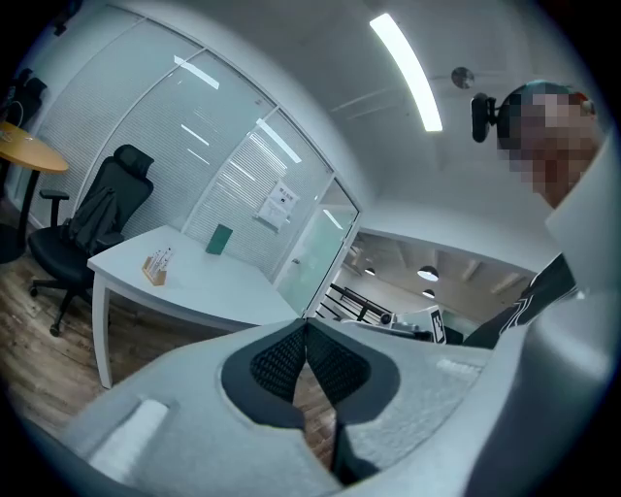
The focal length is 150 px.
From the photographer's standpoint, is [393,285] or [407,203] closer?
[407,203]

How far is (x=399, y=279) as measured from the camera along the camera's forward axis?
5.249m

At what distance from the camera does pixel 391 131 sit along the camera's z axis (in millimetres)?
1901

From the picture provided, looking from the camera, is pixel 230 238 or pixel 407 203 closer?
pixel 230 238

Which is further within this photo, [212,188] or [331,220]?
[331,220]

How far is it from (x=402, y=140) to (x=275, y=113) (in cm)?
210.0

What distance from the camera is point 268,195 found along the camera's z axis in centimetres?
148.3

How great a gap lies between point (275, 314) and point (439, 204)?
8.605 feet

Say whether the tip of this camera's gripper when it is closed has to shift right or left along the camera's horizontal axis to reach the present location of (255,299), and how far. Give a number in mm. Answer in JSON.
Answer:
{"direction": "left", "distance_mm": 316}

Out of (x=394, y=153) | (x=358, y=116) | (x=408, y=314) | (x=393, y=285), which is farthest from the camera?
(x=393, y=285)

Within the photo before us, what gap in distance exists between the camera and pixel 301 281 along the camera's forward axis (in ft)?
6.760

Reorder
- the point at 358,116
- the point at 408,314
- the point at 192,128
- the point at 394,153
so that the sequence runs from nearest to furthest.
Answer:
the point at 408,314
the point at 192,128
the point at 358,116
the point at 394,153

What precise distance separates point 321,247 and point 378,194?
1637 mm

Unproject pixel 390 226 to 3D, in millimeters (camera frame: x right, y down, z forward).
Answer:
(1319, -316, 2187)

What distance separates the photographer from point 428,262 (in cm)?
433.2

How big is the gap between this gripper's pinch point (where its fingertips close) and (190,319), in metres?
0.540

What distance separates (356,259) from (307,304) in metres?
3.648

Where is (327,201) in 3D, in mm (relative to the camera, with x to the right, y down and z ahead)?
(261, -636, 2023)

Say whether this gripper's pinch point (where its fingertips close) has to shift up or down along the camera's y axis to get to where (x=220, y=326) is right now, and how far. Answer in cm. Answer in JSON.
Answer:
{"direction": "down", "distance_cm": 25.0}

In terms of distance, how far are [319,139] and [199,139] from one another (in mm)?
1406

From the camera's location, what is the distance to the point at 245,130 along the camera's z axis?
3.827ft

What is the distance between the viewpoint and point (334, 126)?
1.757 meters

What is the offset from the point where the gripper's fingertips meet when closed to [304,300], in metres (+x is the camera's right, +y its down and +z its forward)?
(-0.083, 0.787, 2.072)

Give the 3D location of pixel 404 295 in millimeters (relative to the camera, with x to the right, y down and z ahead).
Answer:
(3747, 1955, 5038)

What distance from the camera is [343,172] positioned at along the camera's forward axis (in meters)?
2.042

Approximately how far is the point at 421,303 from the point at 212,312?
252.95 inches

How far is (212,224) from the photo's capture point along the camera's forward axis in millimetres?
1217
